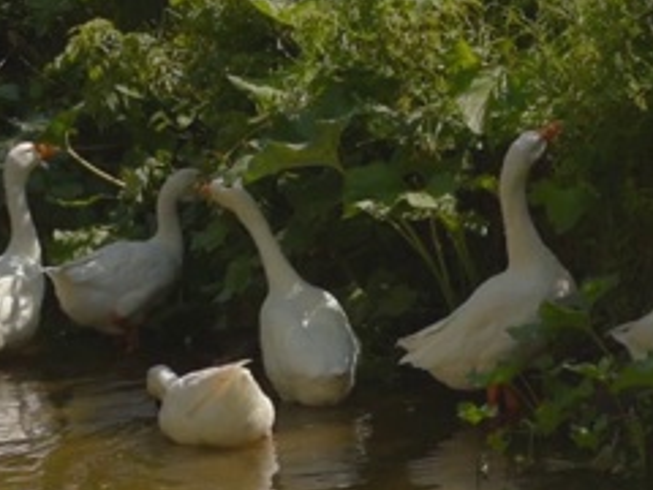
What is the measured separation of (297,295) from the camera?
30.7 ft

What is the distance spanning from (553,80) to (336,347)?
1250mm

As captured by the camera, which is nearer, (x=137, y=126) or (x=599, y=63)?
(x=599, y=63)

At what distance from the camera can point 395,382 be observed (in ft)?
31.0

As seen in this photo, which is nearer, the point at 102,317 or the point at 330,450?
the point at 330,450

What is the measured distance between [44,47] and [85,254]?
1.97 meters

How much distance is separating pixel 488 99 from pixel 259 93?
3.58ft

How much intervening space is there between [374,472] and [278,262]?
1.44 metres

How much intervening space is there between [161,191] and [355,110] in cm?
139

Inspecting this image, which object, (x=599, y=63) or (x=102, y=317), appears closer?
(x=599, y=63)

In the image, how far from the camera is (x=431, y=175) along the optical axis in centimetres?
920

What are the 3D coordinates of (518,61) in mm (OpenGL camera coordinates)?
(693, 665, -9177)

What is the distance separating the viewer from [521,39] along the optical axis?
9654mm

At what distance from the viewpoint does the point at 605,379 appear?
26.1ft

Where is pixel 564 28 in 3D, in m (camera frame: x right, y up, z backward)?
(0.87, 0.79, -9.26)

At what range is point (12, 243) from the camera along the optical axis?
35.7ft

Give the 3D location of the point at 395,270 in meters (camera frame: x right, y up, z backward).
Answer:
(0.27, -0.10, -9.77)

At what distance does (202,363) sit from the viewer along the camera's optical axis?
10.3 metres

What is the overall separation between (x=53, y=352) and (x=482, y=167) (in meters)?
2.36

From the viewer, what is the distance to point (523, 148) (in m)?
8.60

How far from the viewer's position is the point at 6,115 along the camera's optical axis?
1195 centimetres
